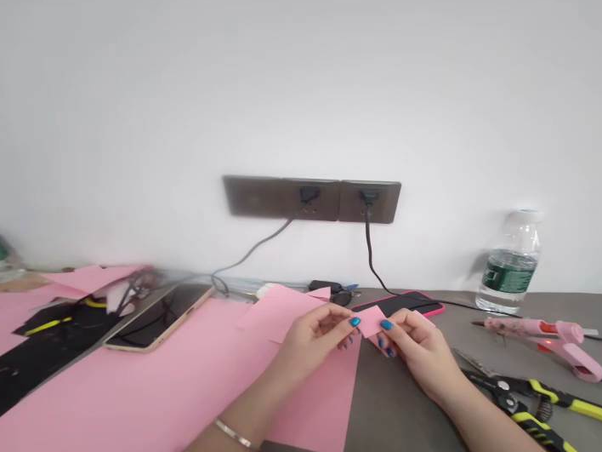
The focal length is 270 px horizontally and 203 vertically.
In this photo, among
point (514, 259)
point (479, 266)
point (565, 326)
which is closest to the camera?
point (565, 326)

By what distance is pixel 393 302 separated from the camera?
42.0 cm

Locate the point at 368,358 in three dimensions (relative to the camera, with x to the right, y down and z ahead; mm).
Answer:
(87, 230, 322)

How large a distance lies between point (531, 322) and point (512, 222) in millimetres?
180

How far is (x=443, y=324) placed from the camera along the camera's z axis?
1.201 feet

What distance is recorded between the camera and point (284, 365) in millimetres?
257

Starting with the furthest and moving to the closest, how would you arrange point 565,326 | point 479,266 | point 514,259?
point 479,266
point 514,259
point 565,326

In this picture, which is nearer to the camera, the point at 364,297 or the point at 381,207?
the point at 381,207

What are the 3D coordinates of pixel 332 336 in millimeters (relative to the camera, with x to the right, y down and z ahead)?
(35, 163, 280)

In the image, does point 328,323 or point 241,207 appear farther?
point 241,207

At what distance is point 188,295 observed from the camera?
22.24 inches

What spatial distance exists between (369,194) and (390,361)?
0.953ft

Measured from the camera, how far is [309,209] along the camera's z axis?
40.6 cm

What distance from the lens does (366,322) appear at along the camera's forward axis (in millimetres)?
297

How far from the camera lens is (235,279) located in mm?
520

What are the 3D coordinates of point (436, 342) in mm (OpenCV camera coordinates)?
(151, 172, 269)

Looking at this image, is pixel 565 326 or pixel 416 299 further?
pixel 416 299

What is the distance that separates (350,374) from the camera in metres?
0.301

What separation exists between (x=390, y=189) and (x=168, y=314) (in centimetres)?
49.3

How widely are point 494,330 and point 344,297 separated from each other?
0.745ft

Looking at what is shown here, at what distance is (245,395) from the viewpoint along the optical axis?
0.244 meters

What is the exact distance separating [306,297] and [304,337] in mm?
147

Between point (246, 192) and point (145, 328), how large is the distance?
348 mm
